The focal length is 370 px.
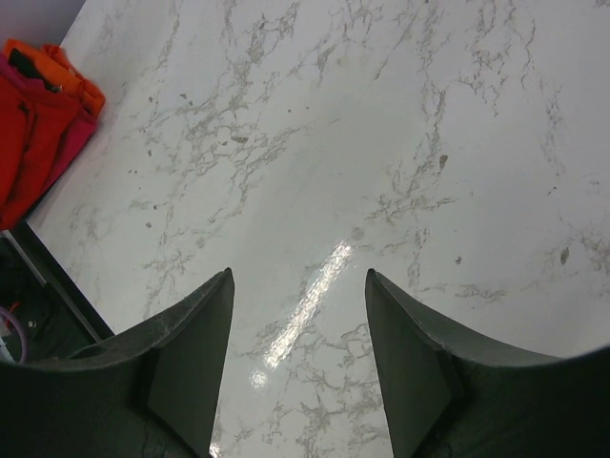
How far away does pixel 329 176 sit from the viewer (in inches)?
15.68

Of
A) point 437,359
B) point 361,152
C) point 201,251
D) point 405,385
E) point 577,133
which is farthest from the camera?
point 201,251

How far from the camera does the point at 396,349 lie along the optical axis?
0.10m

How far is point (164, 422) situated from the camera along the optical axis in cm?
7.7

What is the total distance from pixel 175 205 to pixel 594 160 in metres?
0.44

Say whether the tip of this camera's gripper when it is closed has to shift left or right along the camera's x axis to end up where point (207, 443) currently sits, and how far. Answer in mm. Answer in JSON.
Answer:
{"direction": "left", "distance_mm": 27}

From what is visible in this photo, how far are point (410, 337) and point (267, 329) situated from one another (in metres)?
0.32

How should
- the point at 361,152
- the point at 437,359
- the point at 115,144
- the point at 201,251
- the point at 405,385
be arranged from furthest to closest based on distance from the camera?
1. the point at 115,144
2. the point at 201,251
3. the point at 361,152
4. the point at 405,385
5. the point at 437,359

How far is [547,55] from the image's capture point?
334 millimetres

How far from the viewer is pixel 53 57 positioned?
0.65 m

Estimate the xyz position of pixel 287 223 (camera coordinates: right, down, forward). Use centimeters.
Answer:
(-1.7, -0.7, 40.8)

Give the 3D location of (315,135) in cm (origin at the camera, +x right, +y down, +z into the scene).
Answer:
(1.3, -10.6, 41.5)

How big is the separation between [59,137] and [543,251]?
2.041 feet

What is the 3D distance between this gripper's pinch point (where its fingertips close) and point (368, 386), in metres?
0.24

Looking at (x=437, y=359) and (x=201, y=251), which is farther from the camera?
(x=201, y=251)

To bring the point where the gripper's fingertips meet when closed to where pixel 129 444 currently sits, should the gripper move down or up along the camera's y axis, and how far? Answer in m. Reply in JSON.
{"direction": "down", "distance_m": 0.018}

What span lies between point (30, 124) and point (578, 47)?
64.5 cm

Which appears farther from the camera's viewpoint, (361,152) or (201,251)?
(201,251)

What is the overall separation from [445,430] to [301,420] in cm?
32.5

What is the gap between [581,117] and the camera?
1.029 feet

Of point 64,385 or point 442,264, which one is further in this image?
point 442,264

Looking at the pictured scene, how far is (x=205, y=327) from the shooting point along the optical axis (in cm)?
10.7

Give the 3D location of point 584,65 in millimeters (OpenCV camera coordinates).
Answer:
(244, -143, 320)

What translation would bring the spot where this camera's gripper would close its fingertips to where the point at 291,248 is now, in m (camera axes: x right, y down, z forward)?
(-0.011, -0.001, 0.251)

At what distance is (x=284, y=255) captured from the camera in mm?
402

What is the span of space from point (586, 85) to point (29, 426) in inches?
16.35

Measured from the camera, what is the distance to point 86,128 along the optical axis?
0.55 meters
